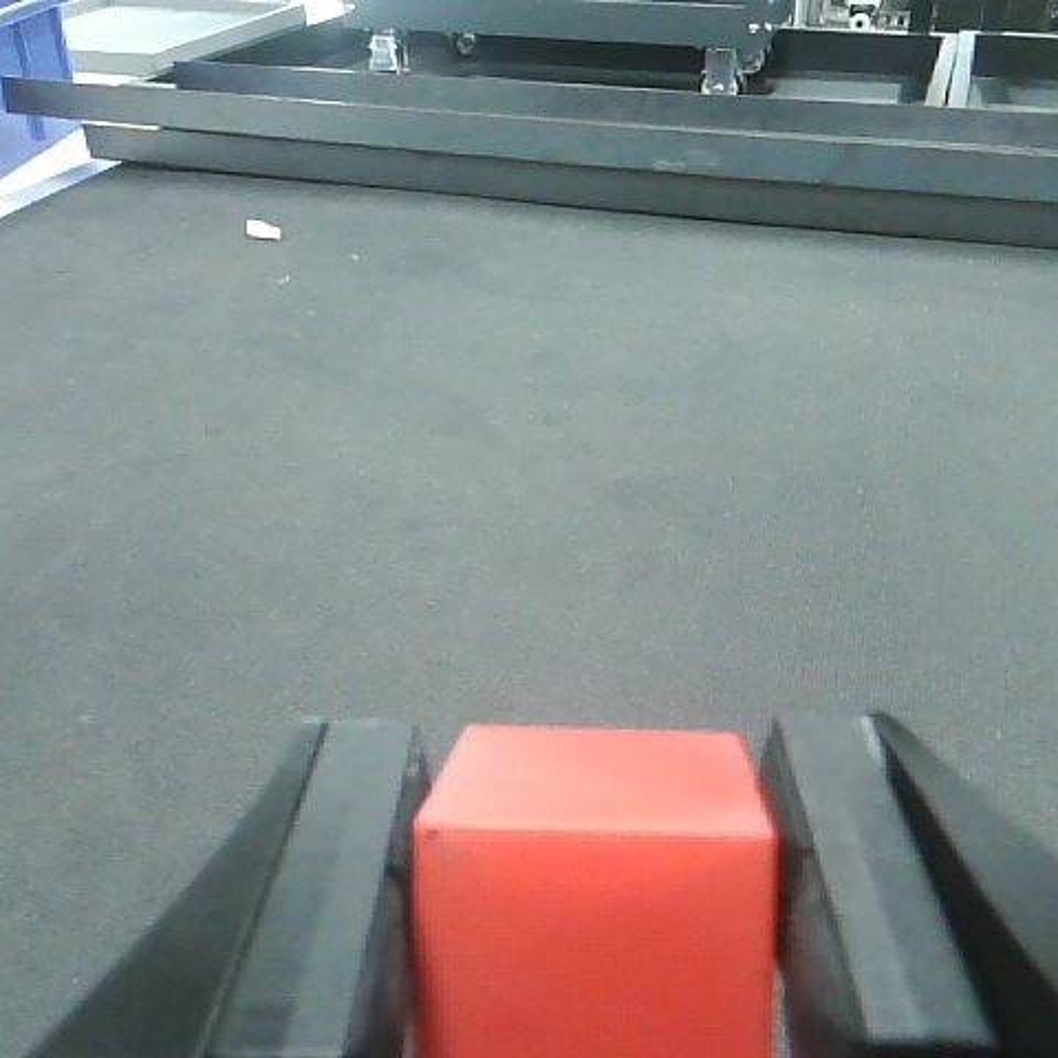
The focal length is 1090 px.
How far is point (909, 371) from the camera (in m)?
0.746
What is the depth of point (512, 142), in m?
1.006
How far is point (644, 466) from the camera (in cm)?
65.1
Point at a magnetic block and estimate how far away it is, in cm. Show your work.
Location: (594, 902)
Opposite edges: (415, 891), (774, 891)
Apparent span = 774 - 415 = 359 px
Physical span: about 3.1 cm
Depth = focal length * physical span / apparent span = 1090 * 3.1 / 359 = 9.4 cm
